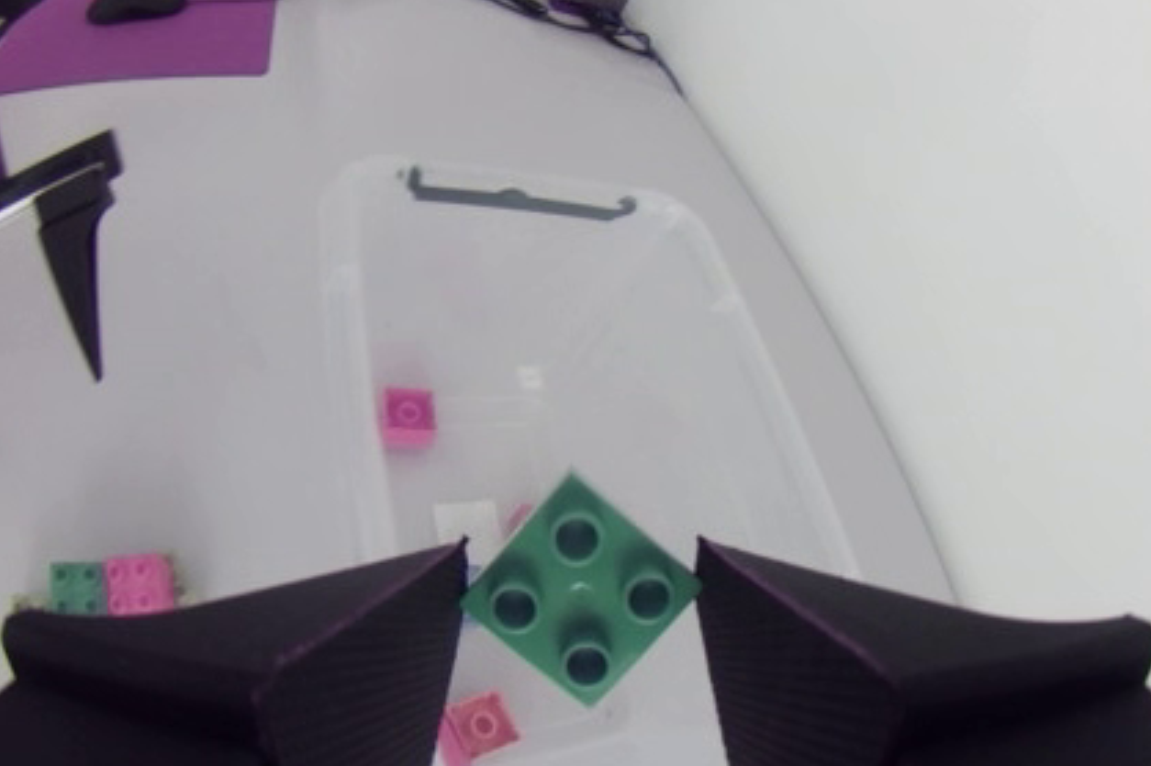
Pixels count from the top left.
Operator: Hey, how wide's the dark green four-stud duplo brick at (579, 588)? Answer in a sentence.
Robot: The estimated width of the dark green four-stud duplo brick at (579, 588) is 3.5 centimetres.
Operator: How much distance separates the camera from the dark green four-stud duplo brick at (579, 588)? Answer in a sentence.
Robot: Along the camera's viewing axis, the dark green four-stud duplo brick at (579, 588) is 12.1 centimetres out.
